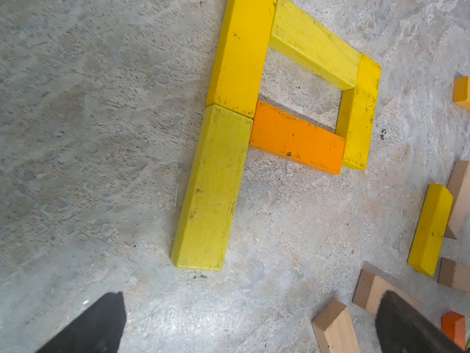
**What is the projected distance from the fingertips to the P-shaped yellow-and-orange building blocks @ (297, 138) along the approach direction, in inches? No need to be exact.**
4 inches

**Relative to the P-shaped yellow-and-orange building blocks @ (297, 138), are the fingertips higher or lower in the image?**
lower

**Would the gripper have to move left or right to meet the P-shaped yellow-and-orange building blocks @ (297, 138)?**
right

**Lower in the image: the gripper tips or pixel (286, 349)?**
pixel (286, 349)

